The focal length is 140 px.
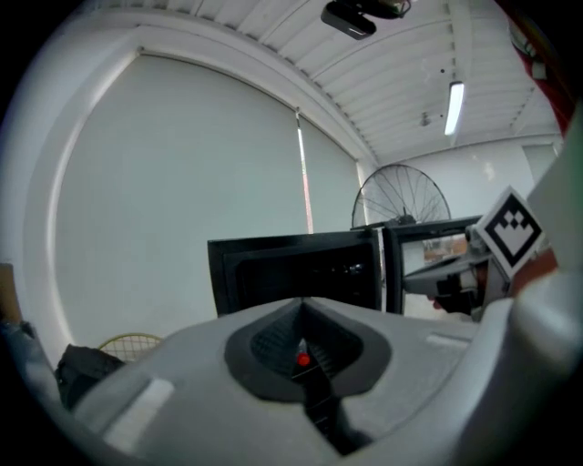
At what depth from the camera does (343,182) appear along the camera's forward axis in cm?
198.7

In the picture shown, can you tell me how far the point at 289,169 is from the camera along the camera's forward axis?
118.4cm

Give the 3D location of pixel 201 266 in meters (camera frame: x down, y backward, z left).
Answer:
(0.197, -0.634, 0.510)

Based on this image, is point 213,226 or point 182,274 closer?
point 182,274

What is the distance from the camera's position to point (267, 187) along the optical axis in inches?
39.35

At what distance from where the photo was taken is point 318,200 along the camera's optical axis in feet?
4.718

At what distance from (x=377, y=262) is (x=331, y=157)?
190.6 cm

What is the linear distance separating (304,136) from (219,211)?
1.351m

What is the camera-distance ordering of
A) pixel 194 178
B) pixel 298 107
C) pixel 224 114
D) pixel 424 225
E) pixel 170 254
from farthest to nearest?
1. pixel 298 107
2. pixel 224 114
3. pixel 194 178
4. pixel 170 254
5. pixel 424 225

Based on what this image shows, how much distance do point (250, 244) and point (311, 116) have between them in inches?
80.85

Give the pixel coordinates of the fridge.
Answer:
[291, 274]

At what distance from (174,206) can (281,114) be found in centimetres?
137.8

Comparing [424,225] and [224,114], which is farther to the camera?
[224,114]

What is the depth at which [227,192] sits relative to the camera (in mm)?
779

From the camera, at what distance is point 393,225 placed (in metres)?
0.294

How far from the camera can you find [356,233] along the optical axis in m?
0.304

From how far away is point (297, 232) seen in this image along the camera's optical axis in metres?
1.160

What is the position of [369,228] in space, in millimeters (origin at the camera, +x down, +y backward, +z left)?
(-2, -326, -185)
